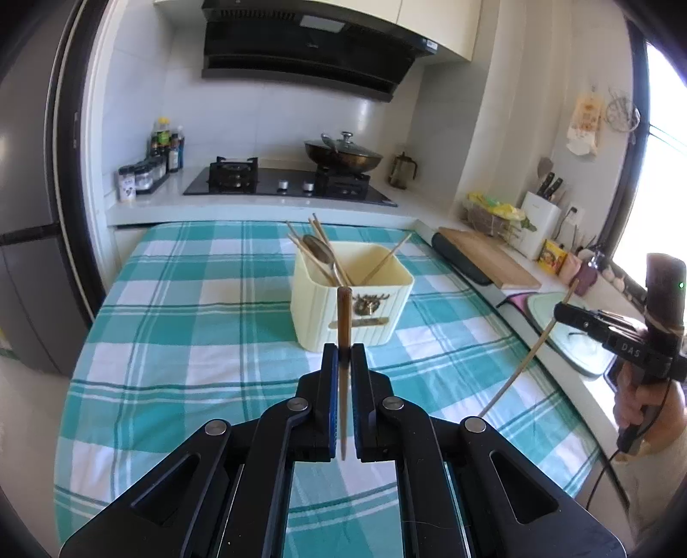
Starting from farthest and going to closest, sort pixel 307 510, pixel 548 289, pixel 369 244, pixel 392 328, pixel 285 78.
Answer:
pixel 285 78 → pixel 548 289 → pixel 369 244 → pixel 392 328 → pixel 307 510

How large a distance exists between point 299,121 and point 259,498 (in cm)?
133.1

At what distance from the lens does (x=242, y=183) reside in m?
0.851

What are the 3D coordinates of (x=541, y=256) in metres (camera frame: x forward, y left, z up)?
(0.845, -0.807, 0.112)

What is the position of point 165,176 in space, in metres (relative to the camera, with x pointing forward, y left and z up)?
(0.808, 0.688, 0.420)

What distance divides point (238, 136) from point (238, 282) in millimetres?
905

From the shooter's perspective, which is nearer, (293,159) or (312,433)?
(312,433)

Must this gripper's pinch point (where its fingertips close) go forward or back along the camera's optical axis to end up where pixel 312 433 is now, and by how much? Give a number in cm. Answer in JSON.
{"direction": "back", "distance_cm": 6.4}

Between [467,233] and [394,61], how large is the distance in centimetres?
82.0

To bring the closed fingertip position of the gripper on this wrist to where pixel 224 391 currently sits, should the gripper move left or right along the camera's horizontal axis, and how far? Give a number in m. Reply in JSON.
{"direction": "left", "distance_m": 0.153}

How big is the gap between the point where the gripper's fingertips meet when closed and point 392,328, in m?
0.304

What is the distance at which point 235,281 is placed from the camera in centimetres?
49.9

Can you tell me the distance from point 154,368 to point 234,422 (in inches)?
5.69

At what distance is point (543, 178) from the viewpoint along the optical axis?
80.3 centimetres

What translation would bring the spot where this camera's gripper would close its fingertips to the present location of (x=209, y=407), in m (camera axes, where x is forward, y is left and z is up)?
(0.148, 0.165, -0.121)

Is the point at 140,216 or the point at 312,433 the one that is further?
the point at 140,216

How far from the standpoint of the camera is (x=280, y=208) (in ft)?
2.392

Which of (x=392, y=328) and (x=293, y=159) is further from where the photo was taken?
(x=293, y=159)

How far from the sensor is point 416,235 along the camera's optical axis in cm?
88.5

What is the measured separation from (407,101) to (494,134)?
0.535 m

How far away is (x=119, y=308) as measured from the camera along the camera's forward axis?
0.356m

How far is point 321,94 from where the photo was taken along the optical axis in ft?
3.352

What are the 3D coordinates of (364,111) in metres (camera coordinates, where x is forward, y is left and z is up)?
(1.128, -0.116, 0.865)

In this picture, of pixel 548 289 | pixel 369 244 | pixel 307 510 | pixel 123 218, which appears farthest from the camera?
pixel 548 289

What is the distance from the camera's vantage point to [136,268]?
45.7 centimetres

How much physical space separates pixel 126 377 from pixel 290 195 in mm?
708

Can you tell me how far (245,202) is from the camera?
709 millimetres
